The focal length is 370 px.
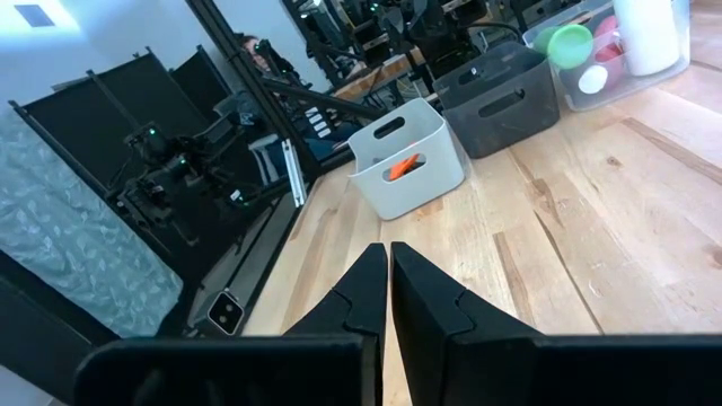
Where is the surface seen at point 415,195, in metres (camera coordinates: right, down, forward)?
(0.073, -0.005, 0.474)

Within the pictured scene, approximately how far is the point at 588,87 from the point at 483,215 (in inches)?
8.52

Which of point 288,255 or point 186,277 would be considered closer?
point 288,255

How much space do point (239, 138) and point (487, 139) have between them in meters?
0.800

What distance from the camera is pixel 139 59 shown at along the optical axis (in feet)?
10.465

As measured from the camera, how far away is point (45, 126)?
7.666 feet

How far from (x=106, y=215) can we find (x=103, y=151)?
1.600ft

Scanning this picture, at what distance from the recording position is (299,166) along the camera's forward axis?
2.561ft

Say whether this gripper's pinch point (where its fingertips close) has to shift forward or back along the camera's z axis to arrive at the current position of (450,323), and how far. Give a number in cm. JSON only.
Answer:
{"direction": "back", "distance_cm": 4.6}

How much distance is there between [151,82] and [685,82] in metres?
3.628

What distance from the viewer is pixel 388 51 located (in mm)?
564

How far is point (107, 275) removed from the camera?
2.211 meters

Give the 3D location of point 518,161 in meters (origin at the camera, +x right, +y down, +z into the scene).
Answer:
(0.191, -0.045, 0.439)

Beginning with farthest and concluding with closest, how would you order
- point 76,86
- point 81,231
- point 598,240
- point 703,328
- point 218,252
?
1. point 218,252
2. point 76,86
3. point 81,231
4. point 598,240
5. point 703,328

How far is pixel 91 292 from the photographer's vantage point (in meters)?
2.065

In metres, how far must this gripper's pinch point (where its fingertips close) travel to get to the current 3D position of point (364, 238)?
0.378

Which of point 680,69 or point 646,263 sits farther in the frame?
point 680,69

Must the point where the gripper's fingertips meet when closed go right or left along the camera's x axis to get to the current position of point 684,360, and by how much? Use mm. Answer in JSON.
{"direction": "right", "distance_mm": 20}

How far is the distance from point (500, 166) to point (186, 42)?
3.793 meters

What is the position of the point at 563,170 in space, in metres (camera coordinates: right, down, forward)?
(0.213, -0.029, 0.380)

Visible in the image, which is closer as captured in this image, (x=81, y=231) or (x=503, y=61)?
(x=503, y=61)

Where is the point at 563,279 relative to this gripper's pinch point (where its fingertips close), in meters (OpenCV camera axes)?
(0.146, 0.043, 0.169)

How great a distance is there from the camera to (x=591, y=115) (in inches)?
17.06

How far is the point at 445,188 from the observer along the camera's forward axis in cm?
46.9

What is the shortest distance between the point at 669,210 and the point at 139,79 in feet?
11.986

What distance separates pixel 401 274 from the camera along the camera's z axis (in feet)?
0.298

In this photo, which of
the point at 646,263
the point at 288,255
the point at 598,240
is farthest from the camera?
the point at 288,255
